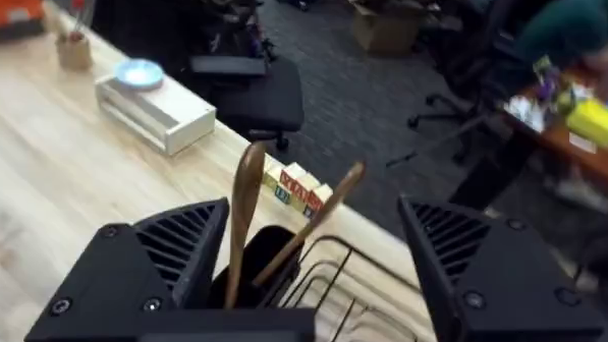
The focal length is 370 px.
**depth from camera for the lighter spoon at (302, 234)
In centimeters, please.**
42.4 cm

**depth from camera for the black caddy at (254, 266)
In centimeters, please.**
45.1 cm

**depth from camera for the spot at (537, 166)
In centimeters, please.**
250.9 cm

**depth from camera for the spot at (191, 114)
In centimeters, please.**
66.2 cm

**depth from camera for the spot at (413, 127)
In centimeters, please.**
252.0 cm

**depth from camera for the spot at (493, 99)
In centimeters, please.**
203.4 cm

